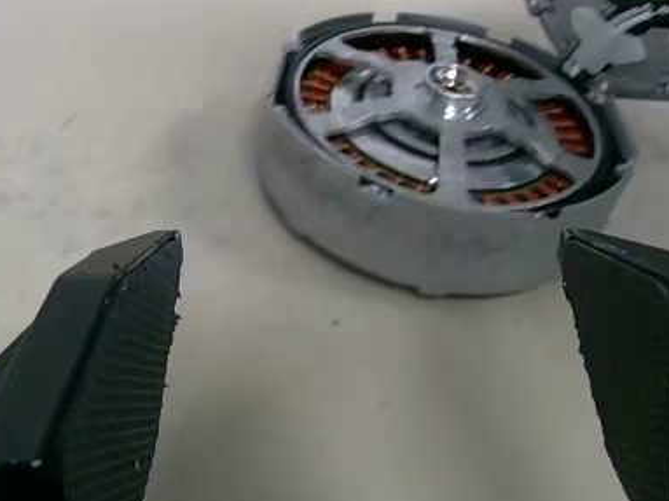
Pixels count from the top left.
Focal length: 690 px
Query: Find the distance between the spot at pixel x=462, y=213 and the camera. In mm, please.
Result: 152 mm
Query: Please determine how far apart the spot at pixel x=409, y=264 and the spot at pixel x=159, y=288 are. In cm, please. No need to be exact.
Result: 8 cm
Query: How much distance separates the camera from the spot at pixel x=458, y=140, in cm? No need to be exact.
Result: 17 cm
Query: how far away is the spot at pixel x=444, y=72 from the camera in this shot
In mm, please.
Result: 189 mm
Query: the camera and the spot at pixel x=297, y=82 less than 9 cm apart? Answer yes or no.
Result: no
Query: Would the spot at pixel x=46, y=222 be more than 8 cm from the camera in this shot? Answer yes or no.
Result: yes
